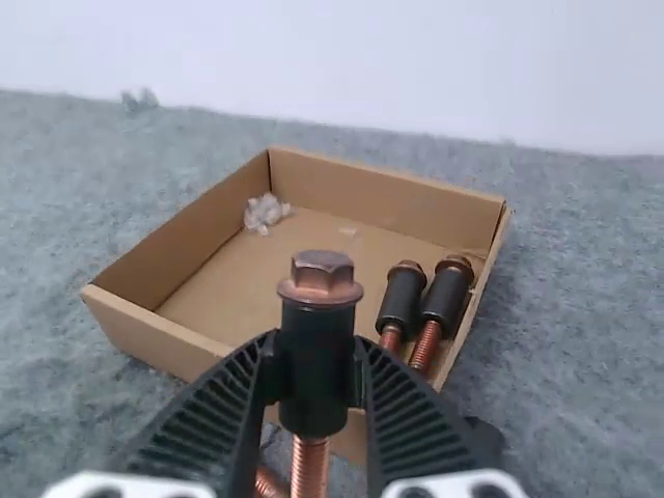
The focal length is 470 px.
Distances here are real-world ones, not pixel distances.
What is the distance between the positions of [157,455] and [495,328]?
20.8 cm

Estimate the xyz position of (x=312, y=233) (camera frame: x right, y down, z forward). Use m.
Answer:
(-0.011, -0.008, 0.318)

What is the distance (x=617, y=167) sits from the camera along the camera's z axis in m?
0.38

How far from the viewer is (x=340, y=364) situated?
11.9 centimetres

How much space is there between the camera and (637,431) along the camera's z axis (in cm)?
20.4

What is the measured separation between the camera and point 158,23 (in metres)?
0.44

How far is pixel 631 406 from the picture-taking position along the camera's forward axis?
214 millimetres

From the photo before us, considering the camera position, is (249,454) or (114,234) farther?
(114,234)

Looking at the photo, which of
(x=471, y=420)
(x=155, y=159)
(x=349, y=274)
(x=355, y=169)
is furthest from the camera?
(x=155, y=159)

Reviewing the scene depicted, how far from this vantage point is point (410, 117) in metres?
0.43

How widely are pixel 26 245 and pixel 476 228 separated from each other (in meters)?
0.30

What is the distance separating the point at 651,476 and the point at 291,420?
0.526 ft

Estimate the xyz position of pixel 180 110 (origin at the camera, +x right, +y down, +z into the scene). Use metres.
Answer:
(-0.156, -0.142, 0.495)

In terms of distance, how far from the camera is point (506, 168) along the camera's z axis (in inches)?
14.97

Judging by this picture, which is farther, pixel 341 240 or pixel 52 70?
pixel 52 70

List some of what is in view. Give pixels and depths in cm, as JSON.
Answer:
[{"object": "black sleeve", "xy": [314, 347], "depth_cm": 11.5}]

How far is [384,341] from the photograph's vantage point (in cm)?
22.9

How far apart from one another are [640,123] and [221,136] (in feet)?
1.18
